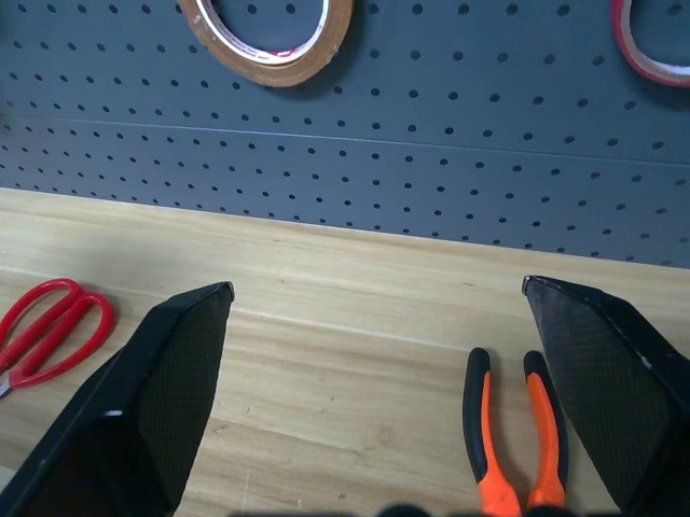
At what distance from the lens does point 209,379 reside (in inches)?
3.39

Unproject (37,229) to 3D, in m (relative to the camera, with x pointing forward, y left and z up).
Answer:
(0.397, 0.288, 0.029)

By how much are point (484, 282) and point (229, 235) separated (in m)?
0.216

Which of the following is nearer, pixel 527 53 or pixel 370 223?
pixel 527 53

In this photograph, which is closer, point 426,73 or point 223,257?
point 426,73

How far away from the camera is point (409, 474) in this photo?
239mm

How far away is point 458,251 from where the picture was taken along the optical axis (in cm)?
34.1

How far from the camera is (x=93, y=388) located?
0.063 metres

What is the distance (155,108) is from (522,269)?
1.000 feet

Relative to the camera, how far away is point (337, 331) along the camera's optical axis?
11.90 inches

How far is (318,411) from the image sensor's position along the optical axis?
26.6 centimetres

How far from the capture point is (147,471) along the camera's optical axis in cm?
6.4

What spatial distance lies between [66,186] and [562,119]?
1.452 ft

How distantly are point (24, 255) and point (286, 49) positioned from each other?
30.2 cm

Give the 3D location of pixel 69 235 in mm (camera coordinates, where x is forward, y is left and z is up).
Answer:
(387, 250, 23)

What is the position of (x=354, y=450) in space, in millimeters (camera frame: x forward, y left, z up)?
(249, -8, -112)

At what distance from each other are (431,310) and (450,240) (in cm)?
7.1

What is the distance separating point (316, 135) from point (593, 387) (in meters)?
0.263

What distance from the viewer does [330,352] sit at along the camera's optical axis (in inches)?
11.48

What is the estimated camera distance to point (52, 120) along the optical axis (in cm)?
35.6

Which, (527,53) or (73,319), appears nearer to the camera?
(527,53)
